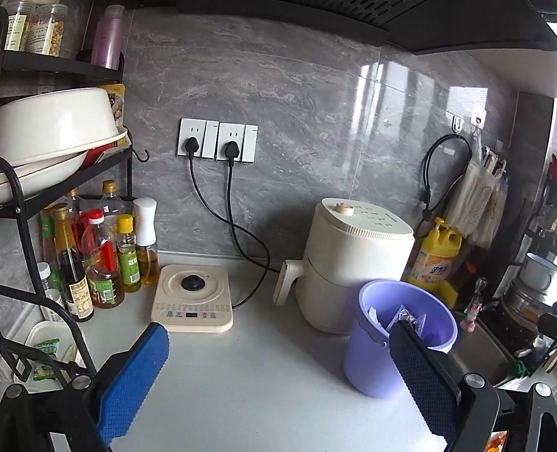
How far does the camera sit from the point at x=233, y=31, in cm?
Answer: 50.0
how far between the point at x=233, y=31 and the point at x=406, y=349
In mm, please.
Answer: 646
